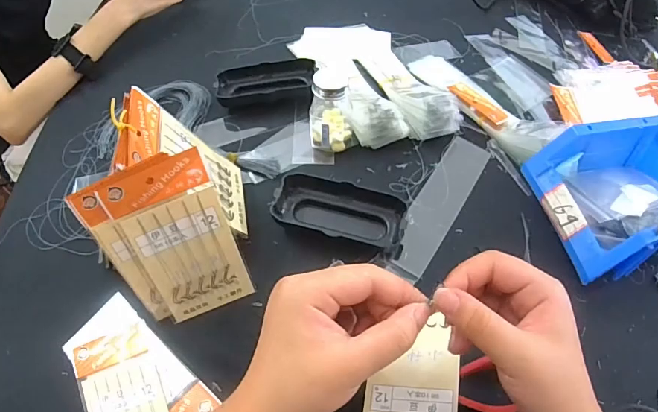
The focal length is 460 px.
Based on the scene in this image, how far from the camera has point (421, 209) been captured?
0.412m

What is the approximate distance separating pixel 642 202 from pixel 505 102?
19.4 centimetres

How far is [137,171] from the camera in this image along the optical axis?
26.9 centimetres

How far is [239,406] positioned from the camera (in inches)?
9.24

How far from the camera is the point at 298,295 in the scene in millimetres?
243

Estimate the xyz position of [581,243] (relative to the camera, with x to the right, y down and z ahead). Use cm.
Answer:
(21.8, 2.2, 35.2)

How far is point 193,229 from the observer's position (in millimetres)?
314

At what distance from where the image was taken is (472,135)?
0.461 metres

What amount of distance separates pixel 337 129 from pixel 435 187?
0.107 metres

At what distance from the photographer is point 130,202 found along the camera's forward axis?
11.04 inches

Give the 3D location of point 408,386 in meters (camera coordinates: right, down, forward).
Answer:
(0.060, 0.129, 0.313)

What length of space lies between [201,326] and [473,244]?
243mm

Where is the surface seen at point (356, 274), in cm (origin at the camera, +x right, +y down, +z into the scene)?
(1.5, 3.8, 25.2)

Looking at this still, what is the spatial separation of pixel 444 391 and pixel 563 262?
0.173 metres

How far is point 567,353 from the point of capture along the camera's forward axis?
23.1 cm

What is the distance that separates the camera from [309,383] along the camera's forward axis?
230mm

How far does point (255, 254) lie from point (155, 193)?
0.404 ft
